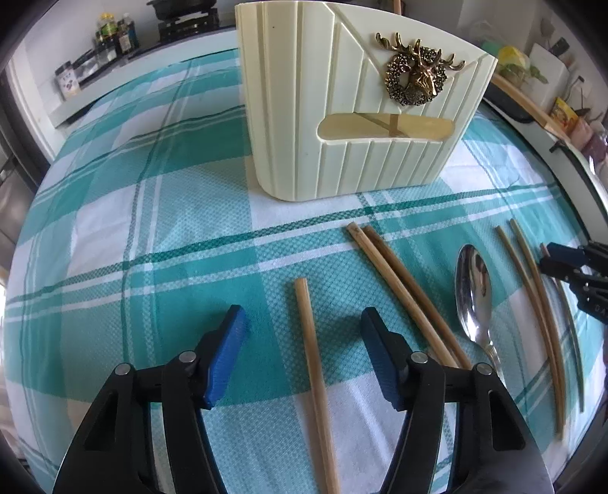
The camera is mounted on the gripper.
How much extra depth does the teal plaid tablecloth seen at <151, 227> have over the surface at <317, 138>? -> 3.2 centimetres.
The metal spoon seen at <474, 292>: less than 6 centimetres from camera? -> No.
dist the teal plaid tablecloth seen at <151, 227> to the metal spoon seen at <474, 292>? -> 21.7 centimetres.
